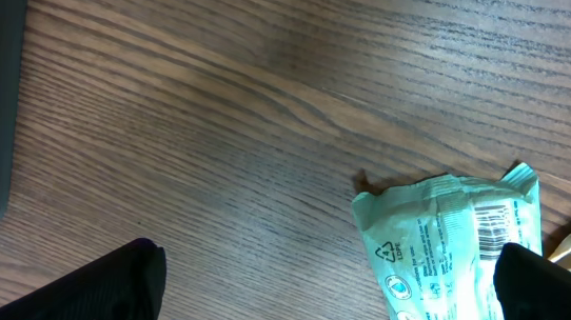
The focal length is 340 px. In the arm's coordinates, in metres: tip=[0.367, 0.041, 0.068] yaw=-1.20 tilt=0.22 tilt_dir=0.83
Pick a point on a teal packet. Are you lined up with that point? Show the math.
Teal packet: pixel (438, 225)
Going straight down, the gripper lands at: (336, 169)
Offset right in the image ≈ 0.046 m
Offset up in the image ≈ -0.017 m
Image right, in the arm's axes = (cos(yaw), sin(yaw)) = (cos(-1.20), sin(-1.20)) = (0.362, -0.932)
Image up, in the arm's axes = (-sin(yaw), cos(yaw)) = (0.932, 0.362)
Move = offset right × image right + offset up × image up = 0.046 × (0.362, -0.932) + (-0.017) × (0.932, 0.362) = (0.001, -0.049) m
New position = tip + move = (0.367, 0.041) + (0.001, -0.049) = (0.368, -0.008) m
Length of the move = √(0.001² + (-0.049)²) = 0.049 m
Lined up (within 0.02 m)? 0.049 ≥ 0.02, so no
